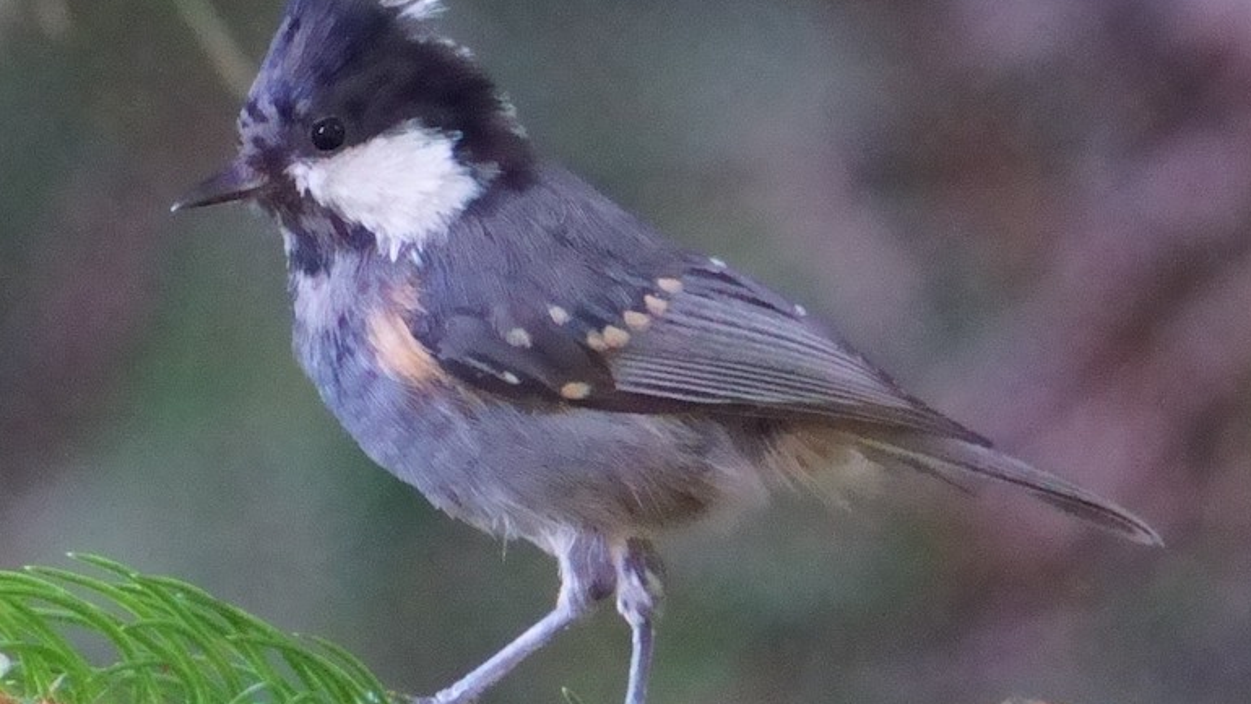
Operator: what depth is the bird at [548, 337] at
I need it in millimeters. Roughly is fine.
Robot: 215 mm.
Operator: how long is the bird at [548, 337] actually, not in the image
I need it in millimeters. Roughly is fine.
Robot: 103 mm.
